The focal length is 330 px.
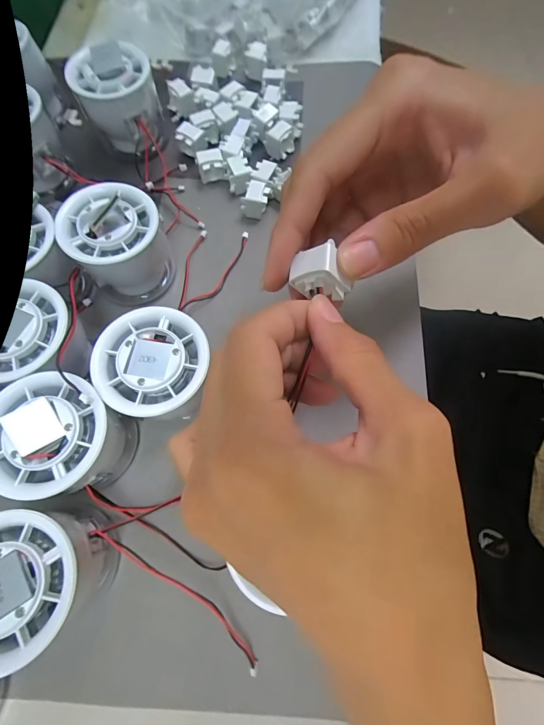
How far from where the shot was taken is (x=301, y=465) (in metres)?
0.079

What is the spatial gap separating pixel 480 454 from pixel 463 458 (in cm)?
1.8

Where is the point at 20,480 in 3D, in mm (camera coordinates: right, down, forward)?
(-114, 53, 150)

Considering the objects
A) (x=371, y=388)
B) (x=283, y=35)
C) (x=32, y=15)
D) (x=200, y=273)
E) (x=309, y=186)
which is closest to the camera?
(x=371, y=388)

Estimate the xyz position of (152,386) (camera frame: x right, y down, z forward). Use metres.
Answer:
(-0.058, 0.011, 0.161)

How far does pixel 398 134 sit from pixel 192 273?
163 millimetres

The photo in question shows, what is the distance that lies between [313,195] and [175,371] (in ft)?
0.331

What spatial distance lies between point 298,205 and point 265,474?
3.87 inches

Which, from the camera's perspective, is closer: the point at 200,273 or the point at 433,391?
the point at 200,273

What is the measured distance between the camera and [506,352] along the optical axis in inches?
16.41

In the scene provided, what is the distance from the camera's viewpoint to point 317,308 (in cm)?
12.5

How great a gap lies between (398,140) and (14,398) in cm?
20.2

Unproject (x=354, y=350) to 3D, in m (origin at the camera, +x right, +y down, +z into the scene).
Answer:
(0.027, -0.004, 0.109)

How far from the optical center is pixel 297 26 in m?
0.306

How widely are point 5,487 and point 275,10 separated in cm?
42.2

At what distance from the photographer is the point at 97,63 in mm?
230

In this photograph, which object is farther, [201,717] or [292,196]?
[201,717]

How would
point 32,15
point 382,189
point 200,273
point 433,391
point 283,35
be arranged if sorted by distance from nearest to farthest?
point 382,189 → point 200,273 → point 283,35 → point 433,391 → point 32,15

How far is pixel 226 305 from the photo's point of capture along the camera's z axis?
236 millimetres

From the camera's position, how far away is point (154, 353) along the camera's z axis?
0.550 ft

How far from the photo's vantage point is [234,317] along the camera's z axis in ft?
0.769

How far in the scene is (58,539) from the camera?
0.142 meters

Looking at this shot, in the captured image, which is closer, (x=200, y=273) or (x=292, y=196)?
(x=292, y=196)
